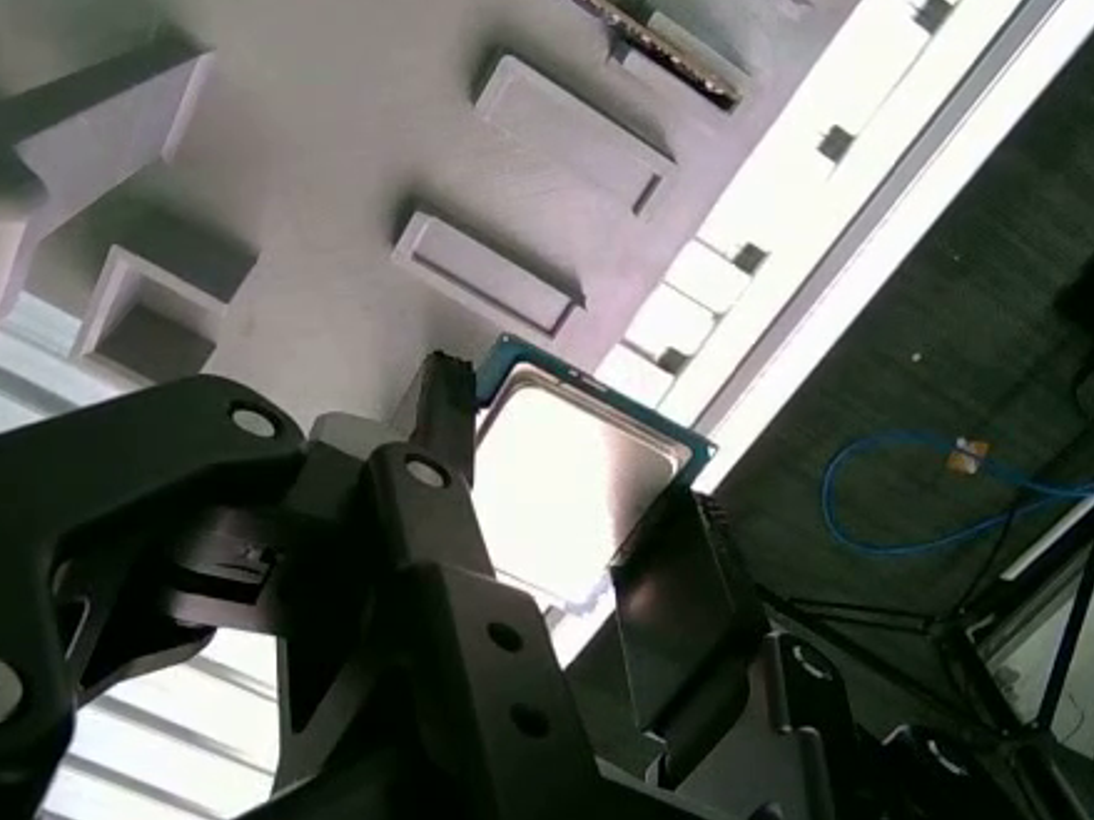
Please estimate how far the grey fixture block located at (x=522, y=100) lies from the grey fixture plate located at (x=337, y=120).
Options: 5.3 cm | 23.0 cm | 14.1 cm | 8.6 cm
5.3 cm
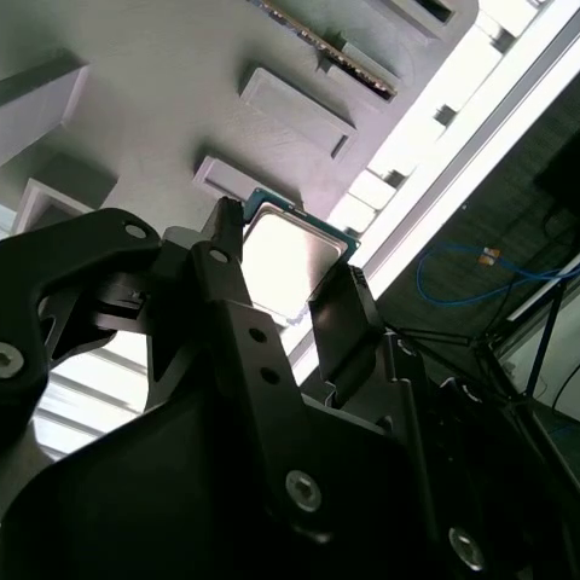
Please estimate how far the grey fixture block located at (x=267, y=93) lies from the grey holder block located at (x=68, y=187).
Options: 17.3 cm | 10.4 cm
10.4 cm
